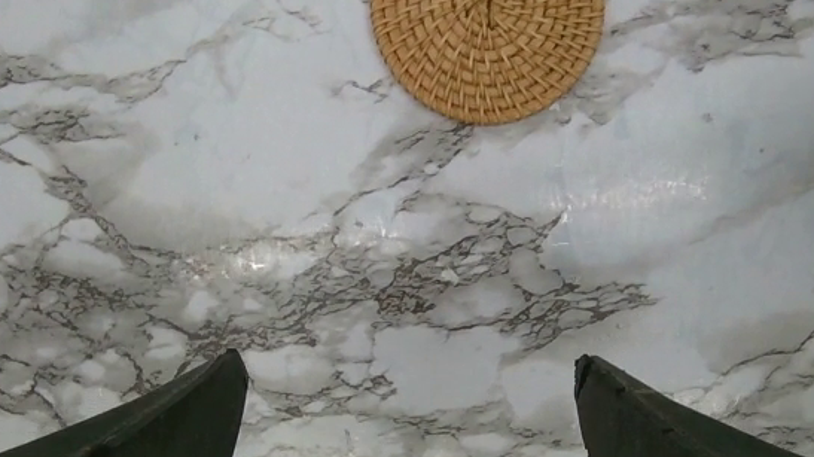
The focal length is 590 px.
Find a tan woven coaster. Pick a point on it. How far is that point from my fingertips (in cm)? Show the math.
Where the fingertips would meet: pixel (409, 369), depth: about 14.9 cm
Tan woven coaster: pixel (487, 17), depth: about 23.9 cm
Ahead = object depth - fingertip depth = 23.9 - 14.9 = 9.0 cm
Right of the fingertips: about 2.8 cm
Down from the fingertips: about -13.4 cm
Total distance = sqrt(ahead^2 + right^2 + down^2) = sqrt(9.0^2 + 2.8^2 + (-13.4)^2) = 16.4 cm
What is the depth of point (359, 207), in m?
0.254
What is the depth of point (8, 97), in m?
0.250
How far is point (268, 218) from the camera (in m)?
0.255
